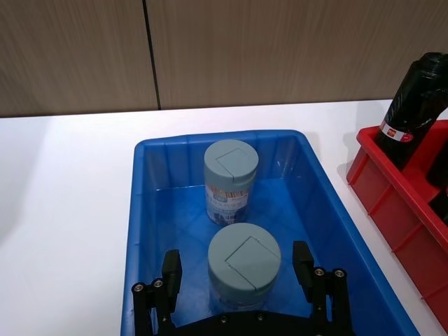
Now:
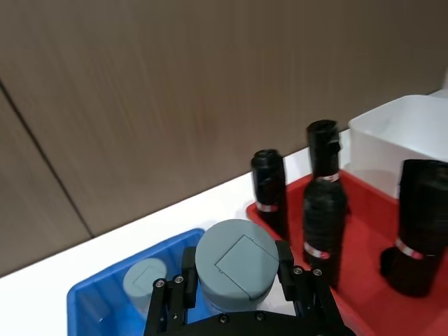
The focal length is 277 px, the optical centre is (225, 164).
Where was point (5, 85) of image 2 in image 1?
out of view
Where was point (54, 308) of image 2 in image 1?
[110, 162]
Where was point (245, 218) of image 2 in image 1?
[335, 147]
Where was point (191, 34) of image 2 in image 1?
out of view
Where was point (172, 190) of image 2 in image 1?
[259, 88]
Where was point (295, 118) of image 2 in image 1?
hidden
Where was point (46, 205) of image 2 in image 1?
[126, 50]
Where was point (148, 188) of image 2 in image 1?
[235, 75]
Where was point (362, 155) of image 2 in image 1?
out of view
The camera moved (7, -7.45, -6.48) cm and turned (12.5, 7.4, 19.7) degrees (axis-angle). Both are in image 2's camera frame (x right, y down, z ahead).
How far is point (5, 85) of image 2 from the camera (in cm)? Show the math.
Same point in image 1: out of view, so can't triangulate
Estimated depth ≈ 34.5 cm
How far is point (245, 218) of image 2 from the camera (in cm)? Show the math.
Same point in image 1: (335, 147)
Lens distortion: small
With the camera's turn undone = (335, 147) rotated by (-12.5, -7.4, -19.7) degrees = (294, 177)
Disparity in x = 294 - 245 = 49 px
Pixels from centre = 294 - 225 = 69 px
Depth = (focal length · move right - pixels from centre · move ahead) / disparity = (277 · 7 - 69 · (-6.48)) / 49 = (1939 - (-447.12)) / 49 = 2386.12 / 49 = 48.7 cm
